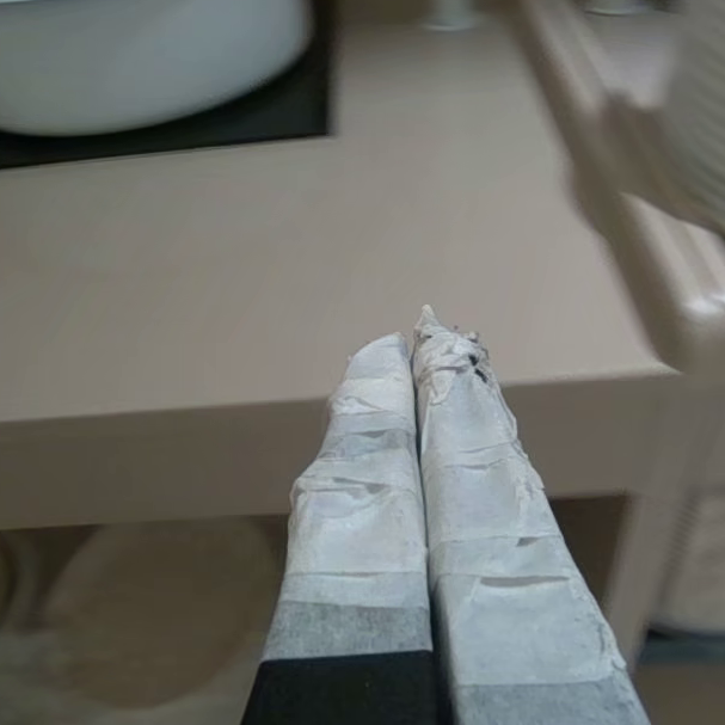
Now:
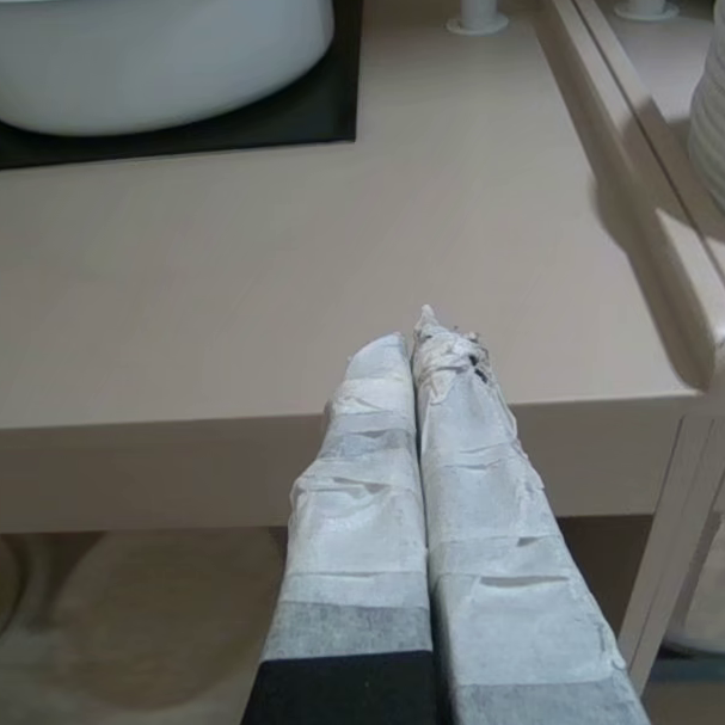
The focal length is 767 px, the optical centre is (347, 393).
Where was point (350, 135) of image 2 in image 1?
[328, 130]
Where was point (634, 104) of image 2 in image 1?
[609, 94]
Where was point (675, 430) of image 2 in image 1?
[651, 408]
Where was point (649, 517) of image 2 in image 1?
[628, 498]
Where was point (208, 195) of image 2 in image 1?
[190, 191]
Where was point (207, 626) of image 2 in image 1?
[198, 622]
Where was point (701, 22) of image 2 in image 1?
[666, 13]
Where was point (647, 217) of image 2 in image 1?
[621, 203]
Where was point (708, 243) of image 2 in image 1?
[682, 225]
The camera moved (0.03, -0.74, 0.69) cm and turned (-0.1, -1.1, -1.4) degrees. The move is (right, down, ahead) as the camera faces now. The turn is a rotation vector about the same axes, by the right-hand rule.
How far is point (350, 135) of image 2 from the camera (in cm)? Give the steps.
In image 1: (328, 130)
Lens distortion: small
Without the rotation = (328, 130) rotated by (0.1, 1.1, 1.4) degrees = (349, 128)
Disparity in y = 128 - 135 = -7 px, too small to triangulate
Estimated depth: about 53.8 cm
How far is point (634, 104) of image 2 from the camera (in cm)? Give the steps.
In image 1: (609, 94)
Lens distortion: small
Without the rotation = (609, 94) rotated by (0.1, 1.1, 1.4) degrees = (633, 97)
Disparity in y = 97 - 104 = -7 px, too small to triangulate
Estimated depth: about 47.6 cm
